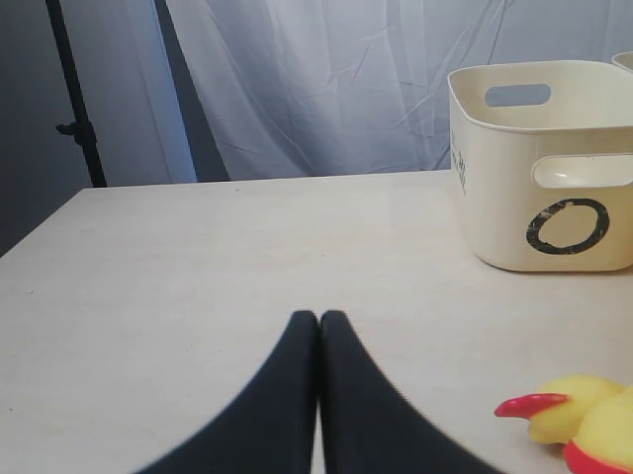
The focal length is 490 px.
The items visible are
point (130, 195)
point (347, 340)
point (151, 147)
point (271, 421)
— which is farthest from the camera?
point (151, 147)

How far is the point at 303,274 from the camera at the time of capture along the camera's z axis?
0.49 meters

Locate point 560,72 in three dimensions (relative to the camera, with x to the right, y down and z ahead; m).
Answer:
(0.287, -0.167, 0.576)

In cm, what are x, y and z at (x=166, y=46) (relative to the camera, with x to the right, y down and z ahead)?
(-28.9, -32.8, 95.5)

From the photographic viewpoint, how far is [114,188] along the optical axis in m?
0.74

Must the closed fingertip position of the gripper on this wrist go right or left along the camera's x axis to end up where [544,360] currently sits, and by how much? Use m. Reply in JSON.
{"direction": "right", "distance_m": 0.167}

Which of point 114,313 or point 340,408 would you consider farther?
point 114,313

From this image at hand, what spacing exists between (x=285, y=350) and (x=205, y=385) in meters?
0.31

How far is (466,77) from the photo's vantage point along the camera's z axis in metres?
0.58

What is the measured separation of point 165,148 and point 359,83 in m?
0.50

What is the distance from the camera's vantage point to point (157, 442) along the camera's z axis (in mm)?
331

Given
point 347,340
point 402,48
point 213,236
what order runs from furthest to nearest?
point 402,48 → point 213,236 → point 347,340

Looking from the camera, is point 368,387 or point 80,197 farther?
point 80,197

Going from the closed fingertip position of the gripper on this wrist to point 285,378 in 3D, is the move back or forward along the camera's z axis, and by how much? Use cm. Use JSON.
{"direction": "back", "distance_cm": 3.5}

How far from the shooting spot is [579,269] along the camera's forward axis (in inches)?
17.32

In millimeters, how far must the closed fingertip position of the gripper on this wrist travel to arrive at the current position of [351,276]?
363

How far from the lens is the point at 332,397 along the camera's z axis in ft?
0.27

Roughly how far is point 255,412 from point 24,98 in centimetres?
103.4

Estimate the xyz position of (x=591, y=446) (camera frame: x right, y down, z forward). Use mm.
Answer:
(142, 119, 252)

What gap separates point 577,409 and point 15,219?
3.723 ft

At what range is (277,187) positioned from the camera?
0.69 metres

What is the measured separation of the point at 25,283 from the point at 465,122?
477 millimetres

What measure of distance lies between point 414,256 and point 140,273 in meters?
0.29

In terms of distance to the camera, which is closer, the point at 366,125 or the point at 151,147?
the point at 366,125

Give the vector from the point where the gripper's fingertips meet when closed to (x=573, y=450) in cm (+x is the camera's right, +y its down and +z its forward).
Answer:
(13.7, 9.5, 14.5)

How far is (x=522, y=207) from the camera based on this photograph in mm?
415

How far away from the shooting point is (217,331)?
0.43m
